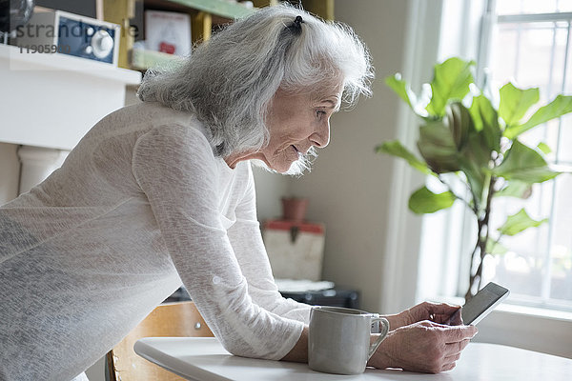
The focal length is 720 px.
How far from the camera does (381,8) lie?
303 centimetres

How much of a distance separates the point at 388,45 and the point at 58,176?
2038 mm

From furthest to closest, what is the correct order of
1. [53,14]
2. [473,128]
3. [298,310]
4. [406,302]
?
[406,302], [473,128], [53,14], [298,310]

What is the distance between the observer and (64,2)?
2.10 meters

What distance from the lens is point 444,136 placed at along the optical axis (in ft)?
8.20

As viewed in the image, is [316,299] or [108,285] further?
[316,299]

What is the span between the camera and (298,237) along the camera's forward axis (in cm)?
296

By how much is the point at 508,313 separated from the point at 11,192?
1817 mm

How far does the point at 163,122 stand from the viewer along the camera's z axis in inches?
44.5

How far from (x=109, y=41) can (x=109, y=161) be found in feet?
3.26

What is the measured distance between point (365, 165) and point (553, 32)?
941 mm

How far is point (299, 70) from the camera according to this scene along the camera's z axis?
1.23 m

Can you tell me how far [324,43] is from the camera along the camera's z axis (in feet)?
4.11

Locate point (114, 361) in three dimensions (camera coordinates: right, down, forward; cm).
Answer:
(-31, 31, 130)

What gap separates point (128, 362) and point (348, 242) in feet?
6.01

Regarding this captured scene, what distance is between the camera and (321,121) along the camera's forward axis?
132 centimetres

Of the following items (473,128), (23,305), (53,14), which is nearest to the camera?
(23,305)

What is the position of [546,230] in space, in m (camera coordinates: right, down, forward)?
(1.06, 0.16, 2.92)

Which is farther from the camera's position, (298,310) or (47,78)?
(47,78)

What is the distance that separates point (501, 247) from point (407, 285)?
0.45 m

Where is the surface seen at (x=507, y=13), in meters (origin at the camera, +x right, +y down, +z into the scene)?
(0.94, -0.75, 3.05)

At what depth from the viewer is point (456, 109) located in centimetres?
249

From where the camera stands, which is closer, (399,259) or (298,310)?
(298,310)
